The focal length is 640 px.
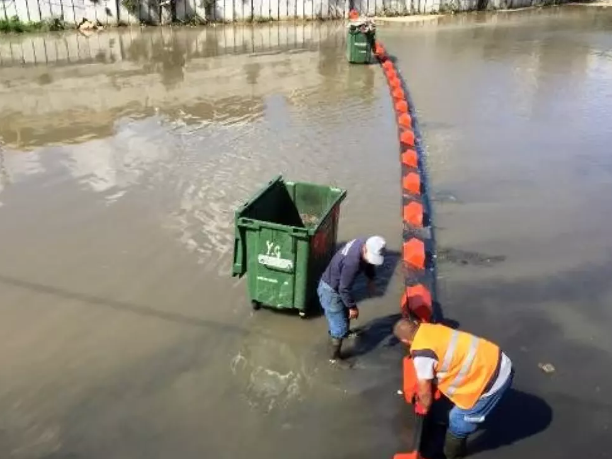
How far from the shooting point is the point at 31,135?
37.2 feet

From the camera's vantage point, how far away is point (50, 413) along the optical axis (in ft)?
17.0

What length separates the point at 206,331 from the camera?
620 cm

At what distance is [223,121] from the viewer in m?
12.3

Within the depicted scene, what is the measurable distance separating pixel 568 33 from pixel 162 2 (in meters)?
14.4

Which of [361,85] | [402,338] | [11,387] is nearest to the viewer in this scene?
[402,338]

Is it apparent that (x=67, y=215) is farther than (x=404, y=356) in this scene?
Yes

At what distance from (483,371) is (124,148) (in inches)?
314

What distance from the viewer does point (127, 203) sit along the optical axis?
28.7 feet

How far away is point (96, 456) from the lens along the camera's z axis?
4.80 m

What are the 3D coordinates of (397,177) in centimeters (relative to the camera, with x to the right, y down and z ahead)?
(140, -80, 979)

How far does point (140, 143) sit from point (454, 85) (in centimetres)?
783

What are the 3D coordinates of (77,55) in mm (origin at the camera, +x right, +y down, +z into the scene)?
(-6278, -4782, 17770)

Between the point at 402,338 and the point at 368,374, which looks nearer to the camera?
the point at 402,338

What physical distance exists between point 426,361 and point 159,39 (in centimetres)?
1821

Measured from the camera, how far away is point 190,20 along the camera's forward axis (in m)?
22.7

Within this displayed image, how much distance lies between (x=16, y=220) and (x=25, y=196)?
0.77 metres

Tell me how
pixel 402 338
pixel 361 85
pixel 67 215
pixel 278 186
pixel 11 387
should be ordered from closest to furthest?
1. pixel 402 338
2. pixel 11 387
3. pixel 278 186
4. pixel 67 215
5. pixel 361 85

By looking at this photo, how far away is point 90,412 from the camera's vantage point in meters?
5.18

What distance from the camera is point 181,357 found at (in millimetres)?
5832

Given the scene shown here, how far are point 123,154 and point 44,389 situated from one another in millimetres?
5781

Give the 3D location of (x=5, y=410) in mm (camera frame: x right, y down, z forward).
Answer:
(-2404, 1448, 5179)
